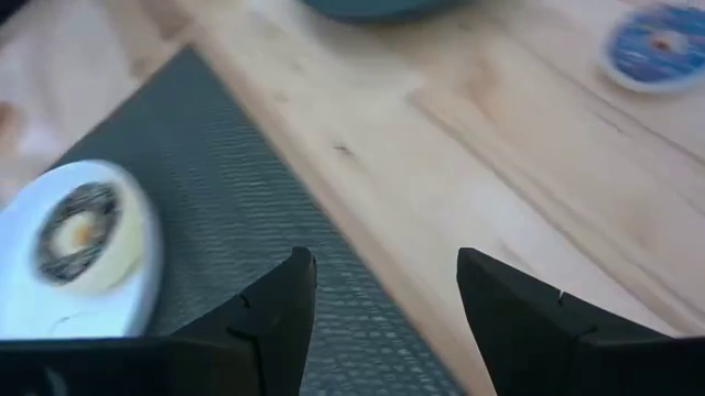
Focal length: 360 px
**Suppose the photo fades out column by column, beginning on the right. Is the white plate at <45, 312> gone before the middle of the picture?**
no

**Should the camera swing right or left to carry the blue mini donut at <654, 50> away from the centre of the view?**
left

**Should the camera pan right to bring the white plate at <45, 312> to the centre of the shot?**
no

